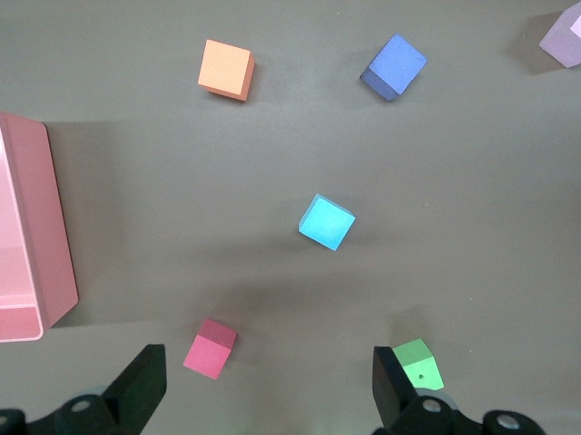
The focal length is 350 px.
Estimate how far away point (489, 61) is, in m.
0.537
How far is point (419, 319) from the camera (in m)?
0.610
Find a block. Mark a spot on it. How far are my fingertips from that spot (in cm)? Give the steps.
Where the fingertips would meet: pixel (271, 354), depth ≈ 16.4 cm
Block: pixel (325, 222), depth ≈ 51.2 cm
Ahead = object depth - fingertip depth = 51.2 - 16.4 = 34.8 cm
Right of the fingertips ≈ 5.7 cm
Down from the fingertips ≈ -6.1 cm
Total distance = √(ahead² + right² + down²) = √(34.8² + 5.7² + (-6.1)²) = 35.8 cm
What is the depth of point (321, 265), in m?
0.591
